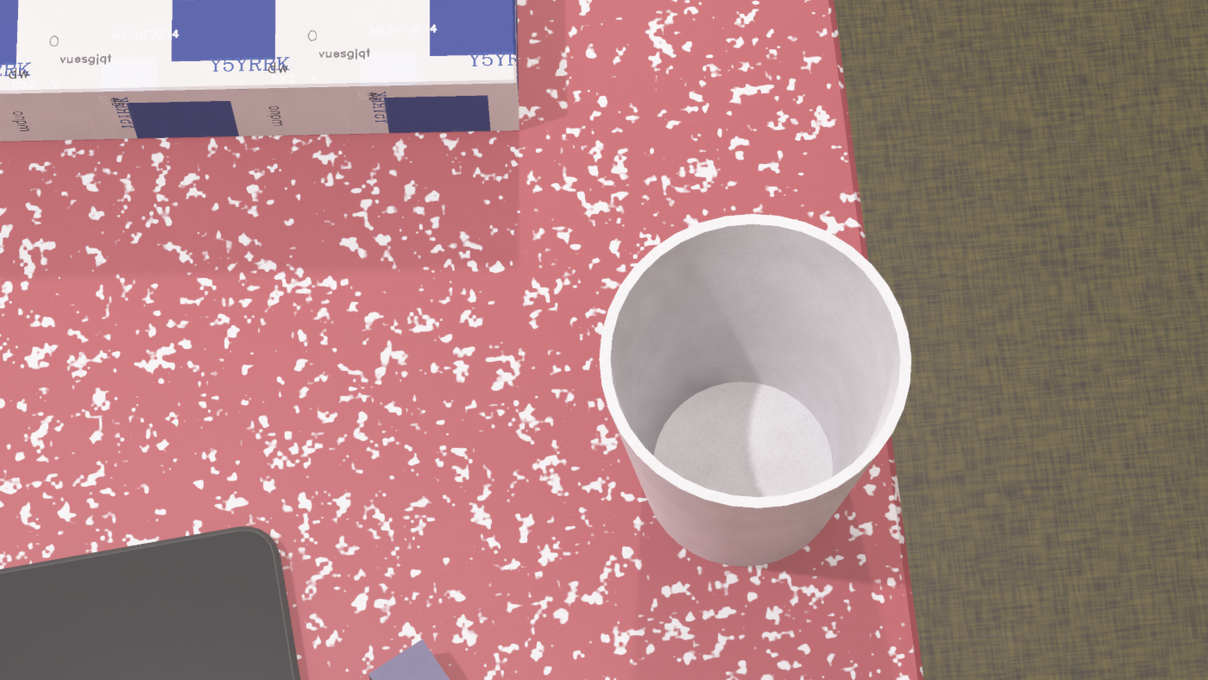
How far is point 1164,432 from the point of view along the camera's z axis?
2052 mm

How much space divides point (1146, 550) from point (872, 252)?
23.7 centimetres

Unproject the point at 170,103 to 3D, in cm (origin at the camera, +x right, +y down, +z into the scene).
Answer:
(-13.2, -7.2, 108.3)

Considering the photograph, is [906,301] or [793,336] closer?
[793,336]

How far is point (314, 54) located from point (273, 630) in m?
0.175

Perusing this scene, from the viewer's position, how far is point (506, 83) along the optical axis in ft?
3.527

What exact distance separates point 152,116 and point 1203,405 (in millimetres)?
1086

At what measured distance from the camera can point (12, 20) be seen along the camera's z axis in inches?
42.57

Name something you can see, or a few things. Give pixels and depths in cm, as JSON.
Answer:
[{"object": "cup", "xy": [752, 381], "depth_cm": 107.7}]

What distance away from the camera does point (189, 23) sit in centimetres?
108.1

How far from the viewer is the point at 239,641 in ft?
3.429

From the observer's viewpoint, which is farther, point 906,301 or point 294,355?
point 906,301

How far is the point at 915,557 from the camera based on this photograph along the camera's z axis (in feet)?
6.649

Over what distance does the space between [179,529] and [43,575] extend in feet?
0.141

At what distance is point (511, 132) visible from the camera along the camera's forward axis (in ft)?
3.640

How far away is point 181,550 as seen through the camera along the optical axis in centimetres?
105.5

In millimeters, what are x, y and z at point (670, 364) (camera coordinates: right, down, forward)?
(20, 7, 1047)

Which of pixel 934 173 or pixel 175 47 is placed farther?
pixel 934 173
